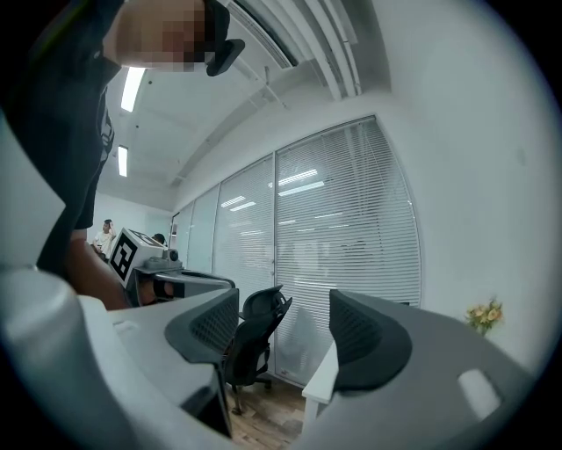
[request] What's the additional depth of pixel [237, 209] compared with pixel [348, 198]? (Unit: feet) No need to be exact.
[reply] 2 ft.
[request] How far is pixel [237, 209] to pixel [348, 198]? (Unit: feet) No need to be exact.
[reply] 4 ft.
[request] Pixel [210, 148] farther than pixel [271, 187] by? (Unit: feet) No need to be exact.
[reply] 4 ft.
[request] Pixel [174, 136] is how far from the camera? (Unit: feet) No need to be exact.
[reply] 6 ft.
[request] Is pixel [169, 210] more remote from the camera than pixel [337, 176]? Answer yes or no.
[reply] Yes.
